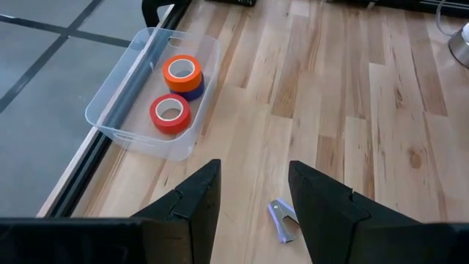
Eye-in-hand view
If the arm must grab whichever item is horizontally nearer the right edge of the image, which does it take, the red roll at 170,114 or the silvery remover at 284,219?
The silvery remover.
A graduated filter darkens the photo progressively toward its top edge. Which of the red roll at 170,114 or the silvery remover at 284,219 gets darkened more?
The red roll.
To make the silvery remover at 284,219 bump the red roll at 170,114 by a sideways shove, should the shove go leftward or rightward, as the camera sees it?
Leftward.
